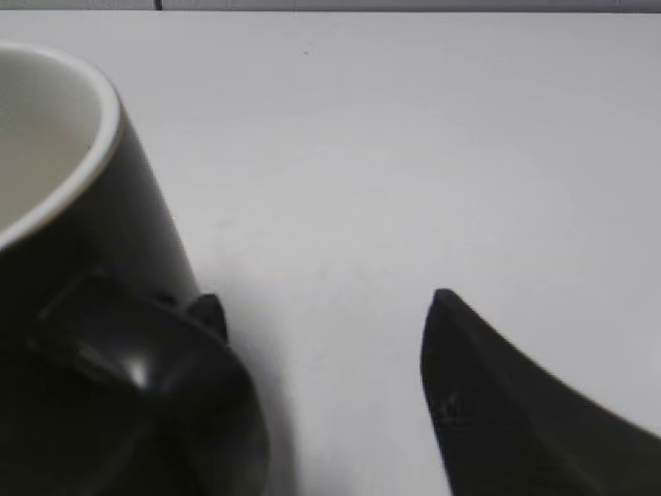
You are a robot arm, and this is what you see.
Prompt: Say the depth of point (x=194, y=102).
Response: I'd say 251 millimetres.

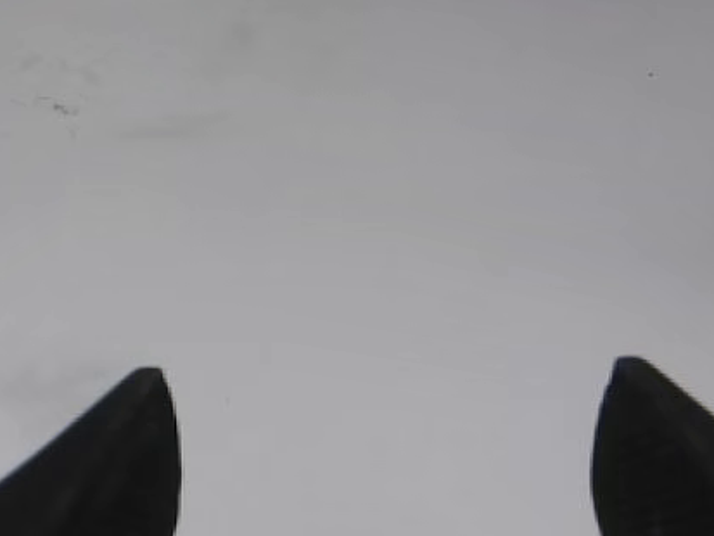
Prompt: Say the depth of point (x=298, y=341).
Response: I'd say 362 millimetres.

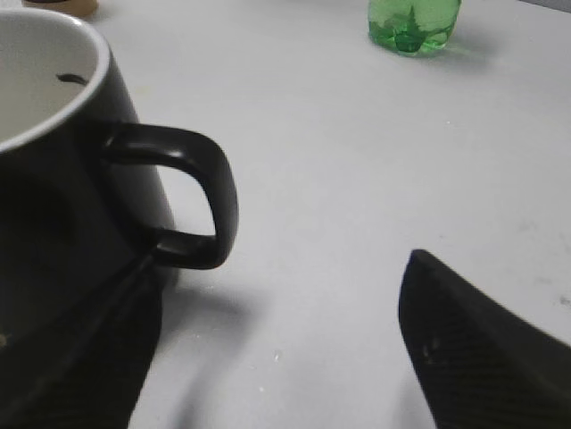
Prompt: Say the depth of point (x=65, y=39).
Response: I'd say 129 millimetres.

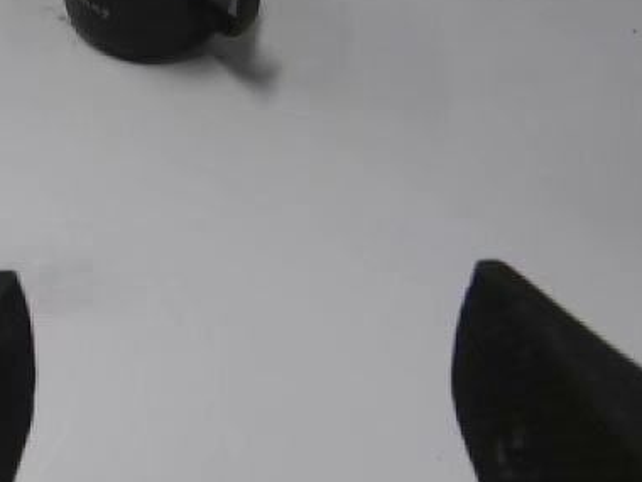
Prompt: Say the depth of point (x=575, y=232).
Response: I'd say 403 millimetres.

